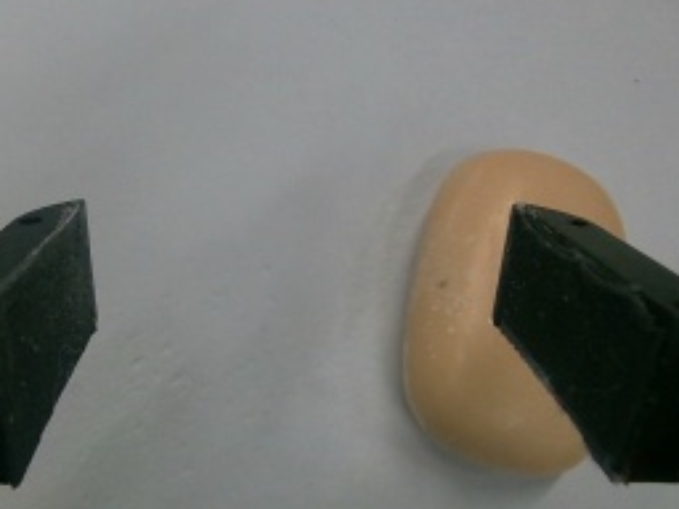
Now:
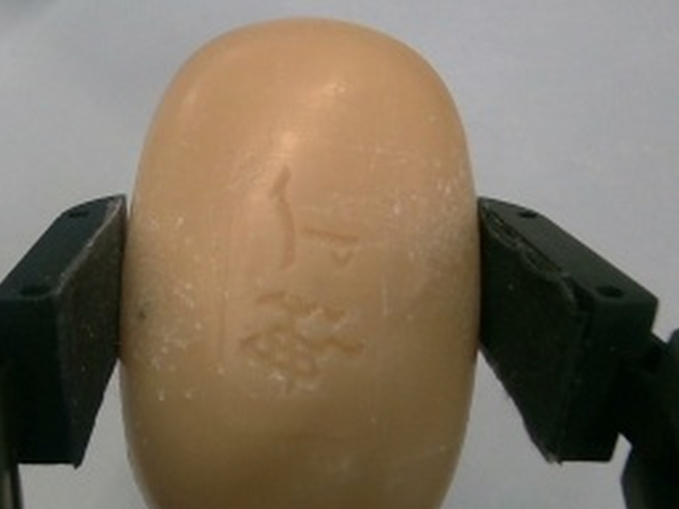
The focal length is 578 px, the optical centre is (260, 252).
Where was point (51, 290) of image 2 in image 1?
on the gripper
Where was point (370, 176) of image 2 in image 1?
out of view
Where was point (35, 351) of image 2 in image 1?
on the gripper
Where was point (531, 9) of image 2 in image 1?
out of view
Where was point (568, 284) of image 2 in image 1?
on the gripper
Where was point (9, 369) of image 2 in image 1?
on the gripper
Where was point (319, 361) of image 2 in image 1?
out of view
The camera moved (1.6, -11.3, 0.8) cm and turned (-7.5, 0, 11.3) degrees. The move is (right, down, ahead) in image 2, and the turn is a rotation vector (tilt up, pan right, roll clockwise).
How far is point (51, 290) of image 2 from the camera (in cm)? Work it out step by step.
Same point in image 1: it moves with the camera, so can't triangulate
Depth ≈ 7.2 cm
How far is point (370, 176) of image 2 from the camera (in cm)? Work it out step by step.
Same point in image 1: out of view, so can't triangulate
Depth ≈ 8.6 cm
